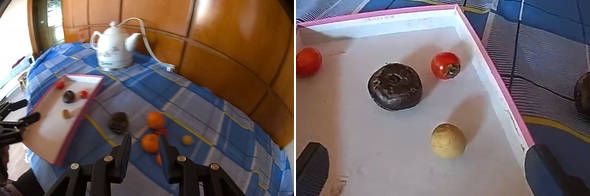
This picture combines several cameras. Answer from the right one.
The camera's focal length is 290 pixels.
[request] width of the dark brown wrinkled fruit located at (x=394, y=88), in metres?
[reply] 0.046
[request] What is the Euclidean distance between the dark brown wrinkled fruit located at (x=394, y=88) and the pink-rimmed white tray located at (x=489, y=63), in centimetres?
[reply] 8.7
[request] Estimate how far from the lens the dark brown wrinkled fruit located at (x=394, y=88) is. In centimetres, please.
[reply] 23.6
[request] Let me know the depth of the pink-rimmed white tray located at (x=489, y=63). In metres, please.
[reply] 0.252
